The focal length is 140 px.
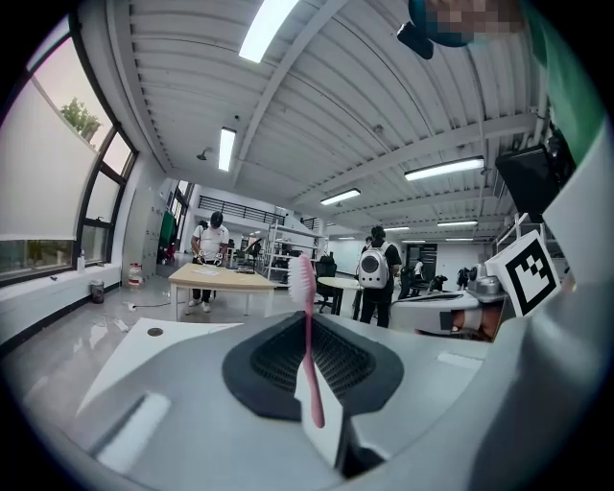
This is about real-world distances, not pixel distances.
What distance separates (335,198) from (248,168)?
2.112 metres

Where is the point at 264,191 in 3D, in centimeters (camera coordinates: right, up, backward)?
(-125.6, 153.4, -420.5)

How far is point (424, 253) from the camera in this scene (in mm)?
4714

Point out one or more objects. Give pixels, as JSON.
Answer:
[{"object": "toothbrush", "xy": [310, 365]}]

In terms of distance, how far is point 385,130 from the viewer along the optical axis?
151.6cm

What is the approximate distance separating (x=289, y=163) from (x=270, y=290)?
8.015 ft

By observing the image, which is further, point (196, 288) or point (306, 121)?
point (306, 121)

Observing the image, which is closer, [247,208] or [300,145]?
[300,145]

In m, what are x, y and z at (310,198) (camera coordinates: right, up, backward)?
(0.137, 1.149, -3.818)

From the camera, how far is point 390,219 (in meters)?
4.810

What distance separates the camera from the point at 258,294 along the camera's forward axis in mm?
3227

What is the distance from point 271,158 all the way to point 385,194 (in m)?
2.829

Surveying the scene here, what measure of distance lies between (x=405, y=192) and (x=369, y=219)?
83.61 inches

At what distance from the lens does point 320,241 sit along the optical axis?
4.577 metres

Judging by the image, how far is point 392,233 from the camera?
5.331m

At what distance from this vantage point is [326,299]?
9.379 feet

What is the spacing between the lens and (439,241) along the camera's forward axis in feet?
13.997

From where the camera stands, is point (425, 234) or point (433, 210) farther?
point (425, 234)
